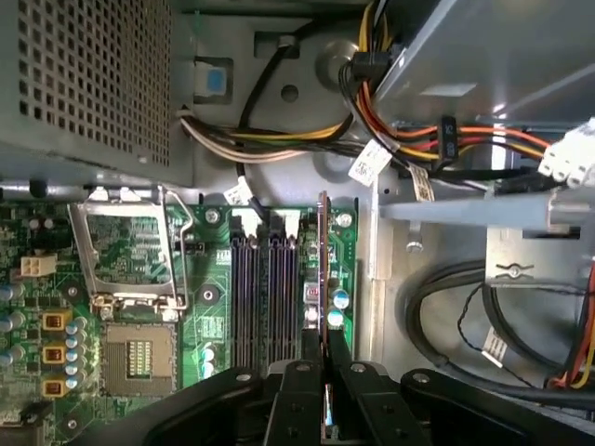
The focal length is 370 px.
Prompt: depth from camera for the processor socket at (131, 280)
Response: Roughly 7.8 in.

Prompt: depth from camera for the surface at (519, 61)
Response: Roughly 4.5 in.

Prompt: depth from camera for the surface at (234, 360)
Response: Roughly 7.8 in.

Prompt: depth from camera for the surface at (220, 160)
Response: Roughly 8.2 in.

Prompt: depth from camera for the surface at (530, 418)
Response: Roughly 3.3 in.

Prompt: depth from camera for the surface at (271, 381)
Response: Roughly 4.4 in.

